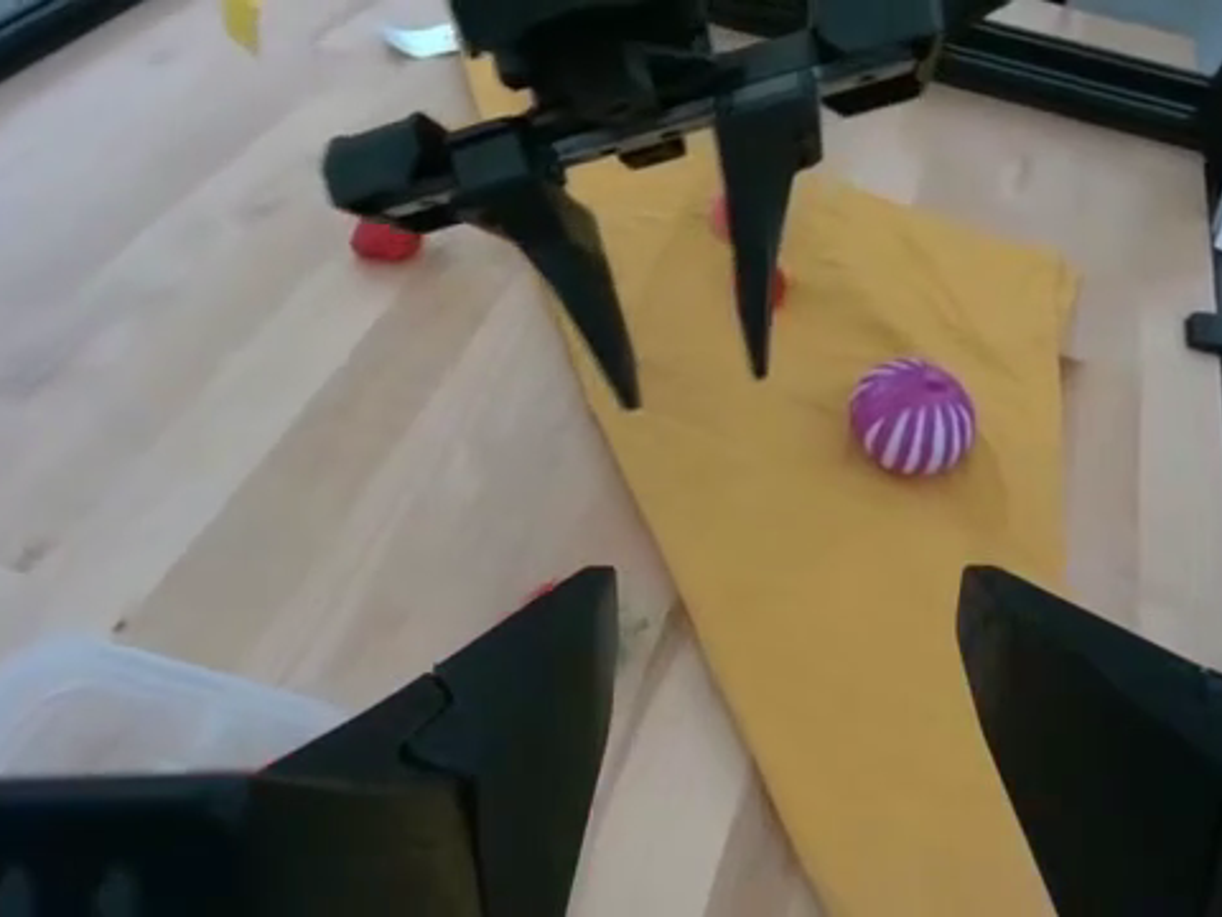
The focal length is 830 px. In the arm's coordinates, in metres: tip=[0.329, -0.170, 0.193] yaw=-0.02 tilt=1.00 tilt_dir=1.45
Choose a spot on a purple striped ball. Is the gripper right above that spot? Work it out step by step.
Purple striped ball: at (910, 398)
Spot straight below the gripper: (664, 890)
Gap right in the image ≈ 0.094 m
Gap up in the image ≈ 0.185 m
Image right, in the arm's axes = (cos(yaw), sin(yaw)) = (cos(-0.02), sin(-0.02)) = (1.000, -0.020)
Image up, in the arm's axes = (-sin(yaw), cos(yaw)) = (0.020, 1.000)
Move = gap right × image right + gap up × image up = 0.094 × (1.000, -0.020) + 0.185 × (0.020, 1.000) = (0.098, 0.183) m
Goal = tip + move = (0.329, -0.170) + (0.098, 0.183) = (0.427, 0.013) m
Distance to move = √(0.098² + 0.183²) = 0.208 m
Lined up (within 0.02 m)? 0.208 ≥ 0.02, so no
